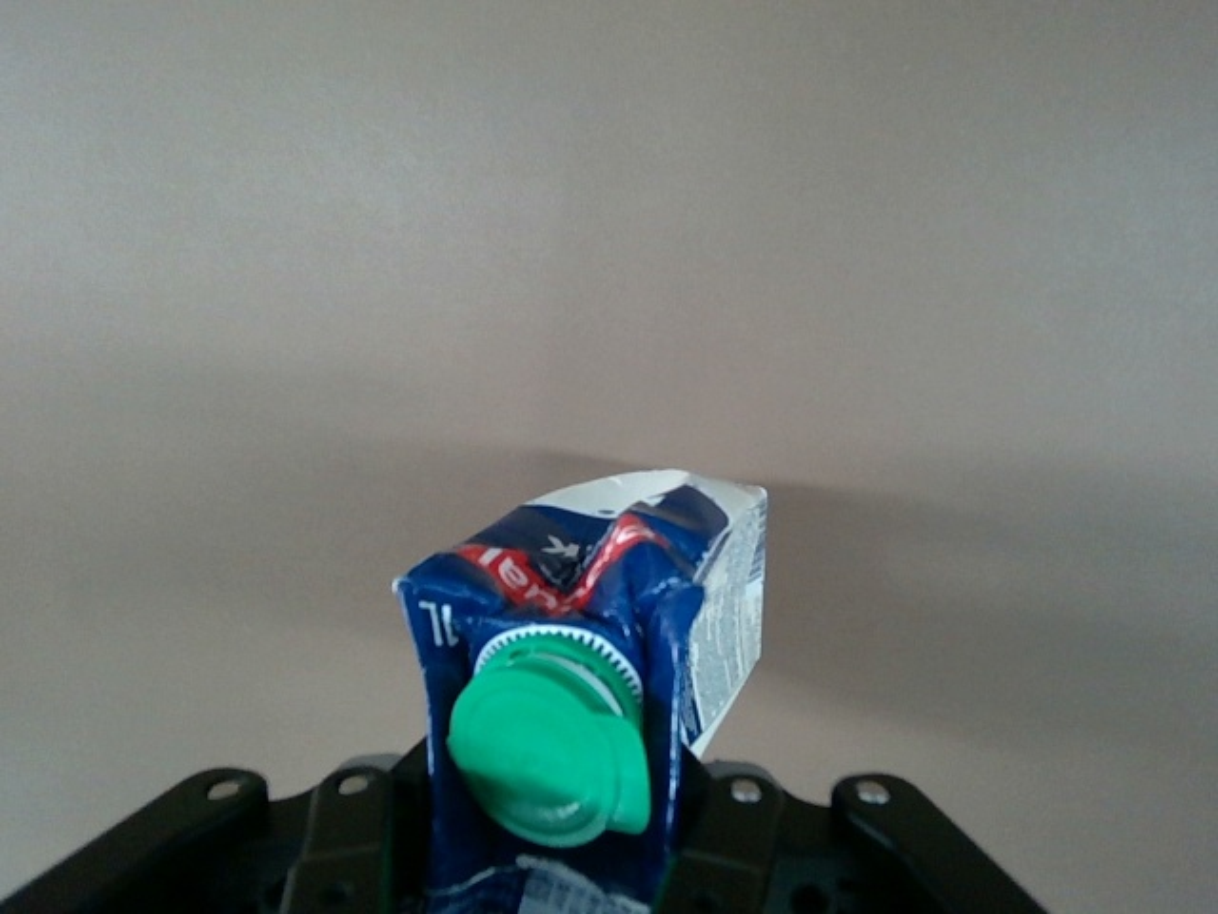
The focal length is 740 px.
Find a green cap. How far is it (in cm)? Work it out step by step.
Pixel: (547, 751)
Edges: (534, 634), (557, 846)
Size in the image = sqrt((557 - 534)^2 + (846 - 634)^2) = 213 px
Actual size: about 3.3 cm
Depth = focal length * actual size / size in the image = 740 * 3.3 / 213 = 11.5 cm
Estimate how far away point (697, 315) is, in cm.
32.1
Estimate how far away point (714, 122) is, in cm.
30.5
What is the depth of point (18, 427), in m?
0.397
